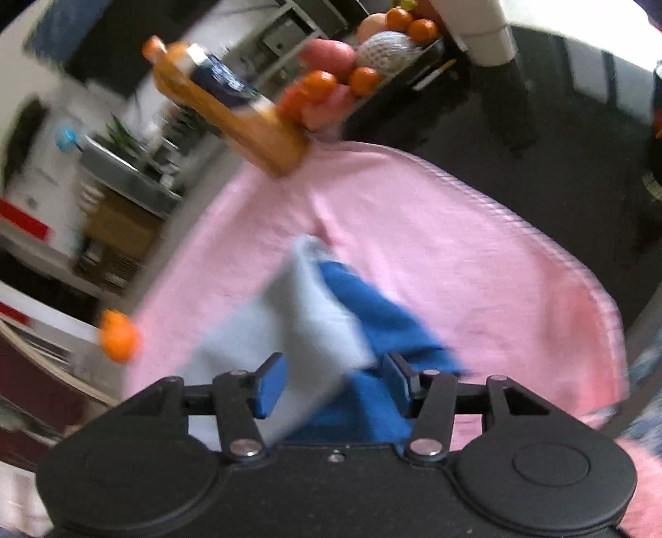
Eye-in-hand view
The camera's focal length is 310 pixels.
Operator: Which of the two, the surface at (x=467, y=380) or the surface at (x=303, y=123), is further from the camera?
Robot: surface at (x=303, y=123)
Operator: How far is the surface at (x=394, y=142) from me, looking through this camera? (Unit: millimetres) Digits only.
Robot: 328
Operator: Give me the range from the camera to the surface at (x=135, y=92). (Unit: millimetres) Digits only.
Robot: 1527
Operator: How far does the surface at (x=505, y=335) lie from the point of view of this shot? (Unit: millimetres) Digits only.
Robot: 183
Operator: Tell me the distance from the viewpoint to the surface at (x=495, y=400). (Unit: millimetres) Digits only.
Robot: 73
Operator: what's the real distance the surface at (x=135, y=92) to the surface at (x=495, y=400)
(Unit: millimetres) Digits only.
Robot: 2519
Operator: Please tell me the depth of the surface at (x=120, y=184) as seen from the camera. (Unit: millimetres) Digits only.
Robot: 1783
